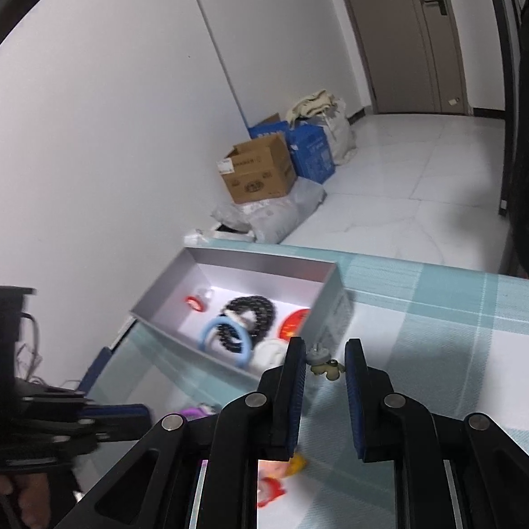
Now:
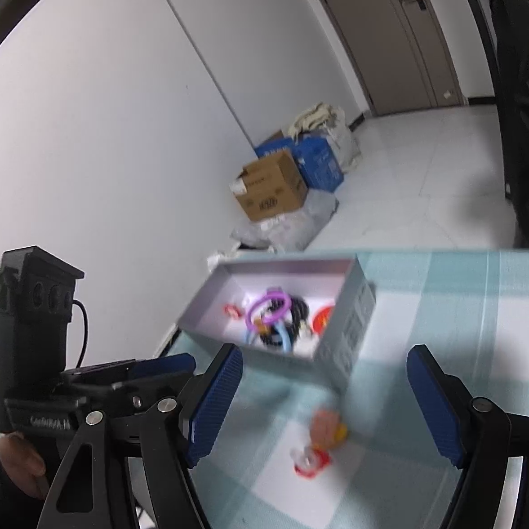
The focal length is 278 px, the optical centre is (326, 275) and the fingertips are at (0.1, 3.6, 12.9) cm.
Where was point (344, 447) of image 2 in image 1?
[300, 479]
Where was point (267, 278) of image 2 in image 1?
[237, 271]
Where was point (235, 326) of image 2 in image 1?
[194, 323]
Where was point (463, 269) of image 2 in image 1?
[455, 290]
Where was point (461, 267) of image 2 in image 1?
[452, 287]
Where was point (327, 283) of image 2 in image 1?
[301, 286]
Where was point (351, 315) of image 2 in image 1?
[323, 330]
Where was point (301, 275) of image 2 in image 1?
[274, 273]
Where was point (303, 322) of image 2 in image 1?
[268, 329]
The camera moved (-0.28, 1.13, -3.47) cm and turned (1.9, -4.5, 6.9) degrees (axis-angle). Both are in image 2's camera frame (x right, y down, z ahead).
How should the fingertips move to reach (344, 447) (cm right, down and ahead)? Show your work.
Match in image 1: (300, 479)
Lens distortion: too large to triangulate
Depth ~ 17.8 cm
Right of the camera ~ 1.4 cm
Down from the camera ~ 12.9 cm
From the fingertips = (right, down, depth) - fingertips = (1.4, 12.9, 17.8) - (0.1, 3.6, 12.9) = (1.3, 9.3, 4.9) cm
Would closing now pinch that exact spot? no
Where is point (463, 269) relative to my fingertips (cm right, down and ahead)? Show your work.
Match in image 1: (455, 290)
Lens distortion: too large to triangulate
Depth ~ 24.8 cm
Right of the camera ~ 13.4 cm
Down from the camera ~ -0.5 cm
From the fingertips = (right, down, depth) - fingertips = (13.4, -0.5, 24.8) - (0.1, 3.6, 12.9) = (13.3, -4.1, 11.9) cm
Would closing now pinch that exact spot? no
